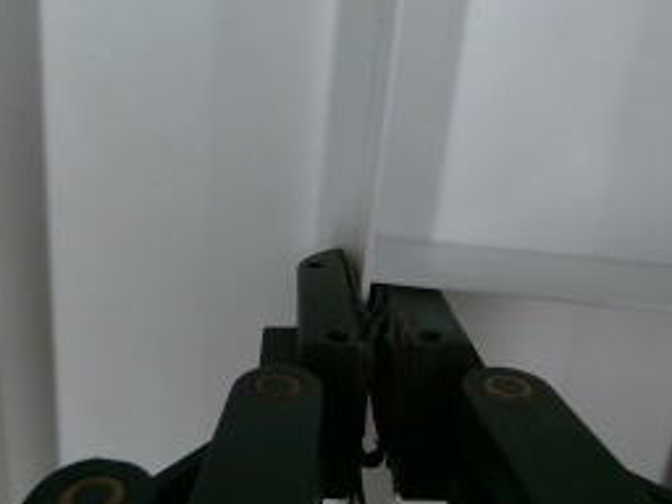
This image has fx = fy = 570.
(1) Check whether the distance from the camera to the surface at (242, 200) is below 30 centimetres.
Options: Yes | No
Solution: Yes
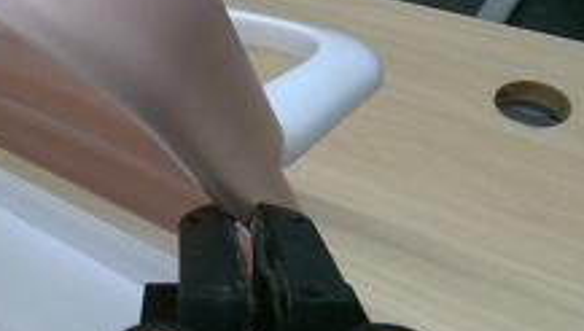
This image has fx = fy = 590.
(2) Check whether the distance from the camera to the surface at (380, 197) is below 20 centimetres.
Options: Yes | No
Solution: No
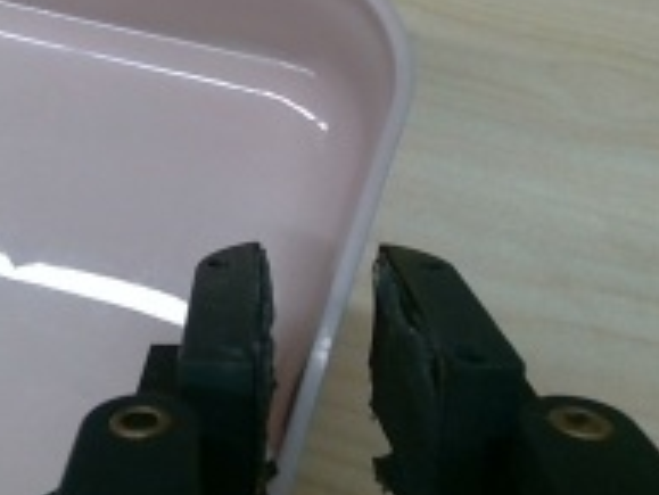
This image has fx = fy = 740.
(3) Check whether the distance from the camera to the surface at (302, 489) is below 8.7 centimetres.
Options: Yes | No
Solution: No
